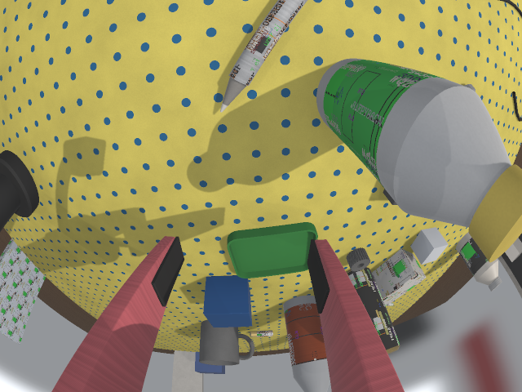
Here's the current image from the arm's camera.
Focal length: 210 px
Operator: Is the bottle at column 307, row 344 left or right of the gripper, and by how much, in centimetres?
Robot: Just about 7.5 cm right.
Operator: Is the box at column 398, row 275 positioned to the left or right of the gripper in this frame?
Robot: Right.
Operator: You're looking through the wrist camera. How would you move to aim straight at the can at column 374, row 307, in centimetres?
Robot: 15.4 cm right and 14.5 cm down, roughly.
Operator: Is the gear at column 358, row 258 left or right of the gripper, and by how much, in centimetres?
Robot: My estimate is 12.9 cm right.
